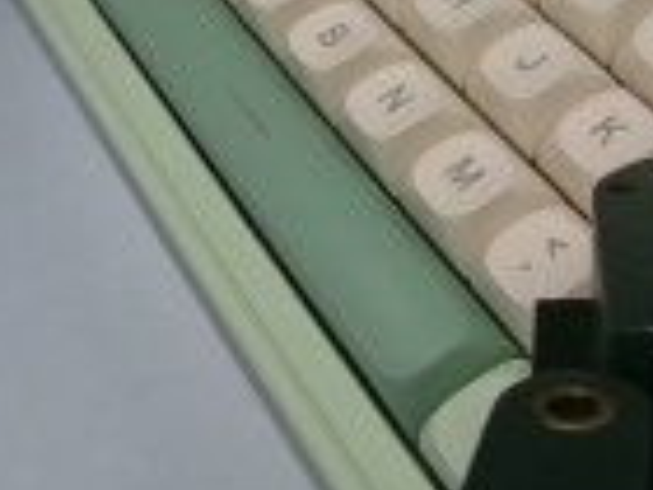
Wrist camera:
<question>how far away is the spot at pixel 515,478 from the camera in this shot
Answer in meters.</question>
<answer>About 0.062 m</answer>
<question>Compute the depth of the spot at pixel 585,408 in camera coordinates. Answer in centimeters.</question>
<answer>About 7.0 cm</answer>
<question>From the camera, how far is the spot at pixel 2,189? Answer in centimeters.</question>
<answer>About 21.7 cm</answer>
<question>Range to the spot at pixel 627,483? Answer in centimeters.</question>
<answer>About 6.0 cm</answer>
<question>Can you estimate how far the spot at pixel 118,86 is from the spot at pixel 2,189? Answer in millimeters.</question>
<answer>About 43 mm</answer>
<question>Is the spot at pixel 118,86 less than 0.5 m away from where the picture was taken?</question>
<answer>Yes</answer>
